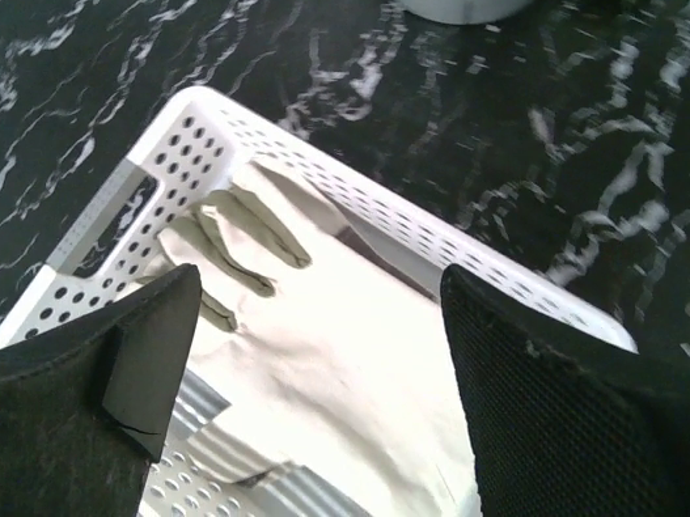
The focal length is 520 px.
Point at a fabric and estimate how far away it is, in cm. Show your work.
Pixel: (333, 369)
Edges: (293, 177), (334, 486)
Span in pixels = sqrt((334 - 293)^2 + (486 - 177)^2) = 312 px
True span: about 19.2 cm
Depth = focal length * true span / span in pixels = 520 * 19.2 / 312 = 32.0 cm
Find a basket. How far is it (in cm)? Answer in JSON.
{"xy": [202, 136], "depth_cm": 35.2}
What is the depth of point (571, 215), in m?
0.346
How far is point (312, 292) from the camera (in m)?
0.334
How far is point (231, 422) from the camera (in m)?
0.314
